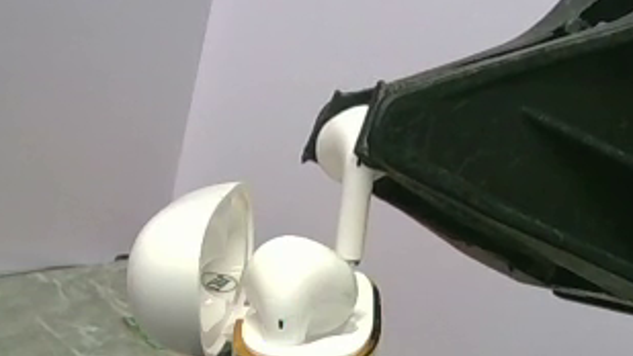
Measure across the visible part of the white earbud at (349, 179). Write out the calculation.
Physical size ≈ 2.7 cm
Opposite edges: (337, 116), (363, 251)
Size in the image = √((363 - 337)² + (251 - 116)²) = 137 px
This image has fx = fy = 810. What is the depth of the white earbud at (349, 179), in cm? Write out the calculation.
Depth = focal length · physical size / size in the image = 810 · 2.7 / 137 = 16.0 cm
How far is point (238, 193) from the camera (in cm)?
15.0
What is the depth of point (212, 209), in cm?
13.9
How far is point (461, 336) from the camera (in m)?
0.867
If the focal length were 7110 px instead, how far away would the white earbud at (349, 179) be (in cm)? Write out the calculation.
Depth = focal length · physical size / size in the image = 7110 · 2.7 / 137 = 140.1 cm
